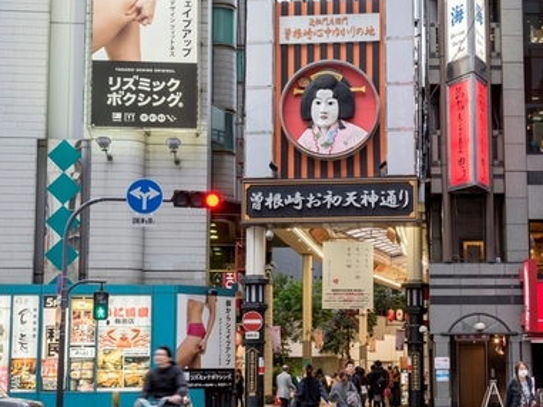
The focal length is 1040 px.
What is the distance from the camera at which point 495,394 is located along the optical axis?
31.6 meters

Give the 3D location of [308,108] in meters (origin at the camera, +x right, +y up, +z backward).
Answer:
(1.18, 3.03, -33.14)

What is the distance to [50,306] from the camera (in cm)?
3261

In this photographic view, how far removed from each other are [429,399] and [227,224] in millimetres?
10592

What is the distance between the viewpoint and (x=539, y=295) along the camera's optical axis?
103 feet

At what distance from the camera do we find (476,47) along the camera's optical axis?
3151 cm

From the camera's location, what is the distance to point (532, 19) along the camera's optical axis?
109ft

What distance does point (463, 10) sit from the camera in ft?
104

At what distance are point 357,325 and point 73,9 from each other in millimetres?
35631

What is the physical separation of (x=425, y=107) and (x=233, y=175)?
8155 mm

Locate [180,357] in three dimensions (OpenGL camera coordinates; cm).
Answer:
(-280, -477, -3233)

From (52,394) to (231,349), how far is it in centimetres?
574

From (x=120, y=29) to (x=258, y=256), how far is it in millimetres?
8480

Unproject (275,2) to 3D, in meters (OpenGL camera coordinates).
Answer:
(0.14, 6.57, -33.88)

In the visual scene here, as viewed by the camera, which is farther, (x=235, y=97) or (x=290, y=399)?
(x=235, y=97)

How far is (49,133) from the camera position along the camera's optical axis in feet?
112

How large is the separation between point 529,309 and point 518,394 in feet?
39.3

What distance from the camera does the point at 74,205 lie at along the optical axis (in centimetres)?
3339

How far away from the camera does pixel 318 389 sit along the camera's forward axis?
72.8ft
